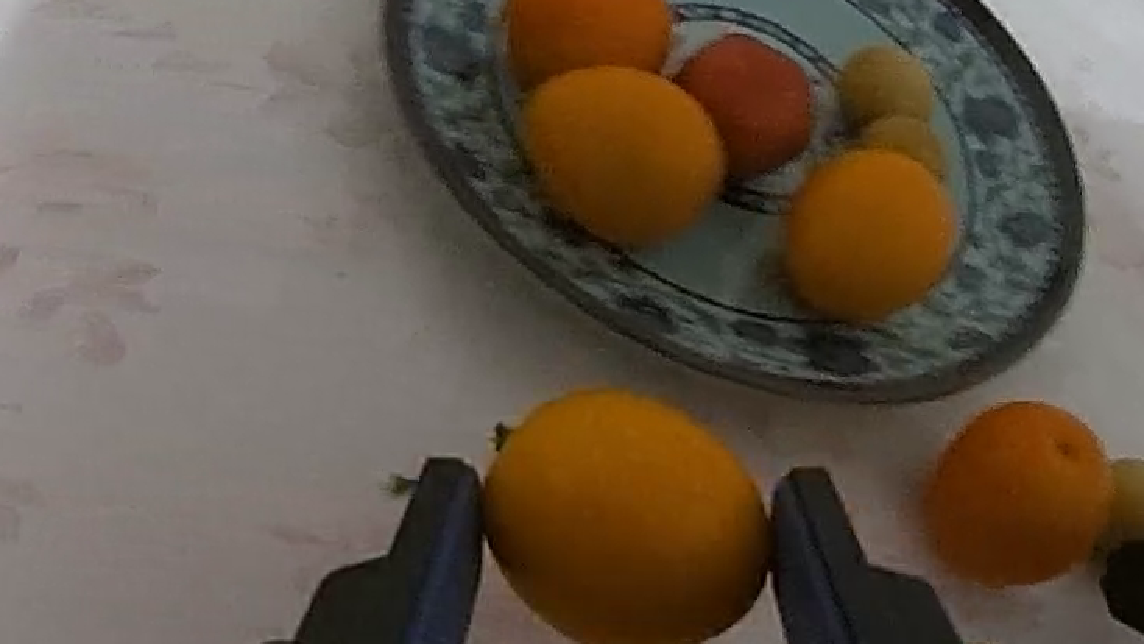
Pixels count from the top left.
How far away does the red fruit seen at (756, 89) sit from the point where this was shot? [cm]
19.0 centimetres
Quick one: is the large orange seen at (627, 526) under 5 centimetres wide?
yes
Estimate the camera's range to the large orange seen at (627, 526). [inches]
4.3 inches
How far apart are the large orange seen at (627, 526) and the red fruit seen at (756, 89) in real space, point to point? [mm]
106 millimetres
